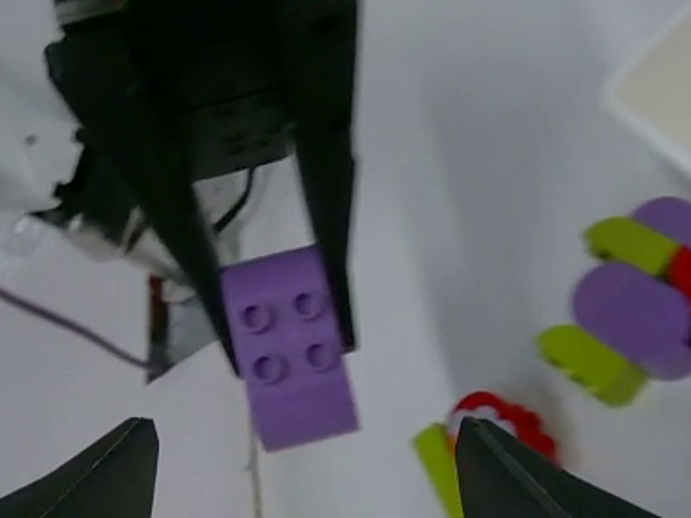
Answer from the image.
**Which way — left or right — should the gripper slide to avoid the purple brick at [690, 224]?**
Left.

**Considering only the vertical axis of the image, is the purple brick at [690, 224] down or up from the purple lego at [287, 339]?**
Up.

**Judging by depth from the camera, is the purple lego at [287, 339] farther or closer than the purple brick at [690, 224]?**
Closer.

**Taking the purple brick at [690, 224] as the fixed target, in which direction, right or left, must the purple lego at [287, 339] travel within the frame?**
Right.

